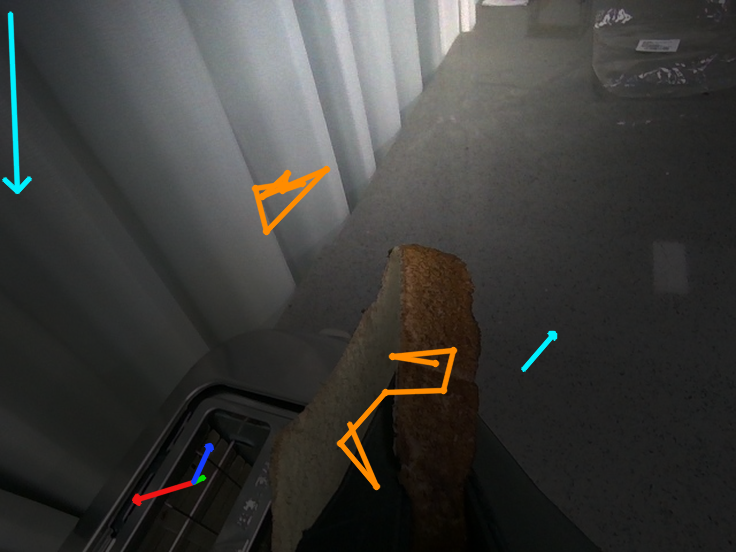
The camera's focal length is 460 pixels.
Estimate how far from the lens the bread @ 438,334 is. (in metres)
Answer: approximately 0.082 m
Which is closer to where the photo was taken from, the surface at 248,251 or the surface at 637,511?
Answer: the surface at 637,511
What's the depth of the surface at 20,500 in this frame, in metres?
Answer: approximately 0.284 m
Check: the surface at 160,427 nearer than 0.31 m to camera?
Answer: yes
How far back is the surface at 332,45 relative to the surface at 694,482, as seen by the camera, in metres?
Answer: approximately 0.210 m
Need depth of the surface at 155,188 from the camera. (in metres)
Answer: approximately 0.383 m
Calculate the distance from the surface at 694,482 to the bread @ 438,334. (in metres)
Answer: approximately 0.349 m
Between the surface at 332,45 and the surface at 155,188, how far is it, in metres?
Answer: approximately 0.282 m
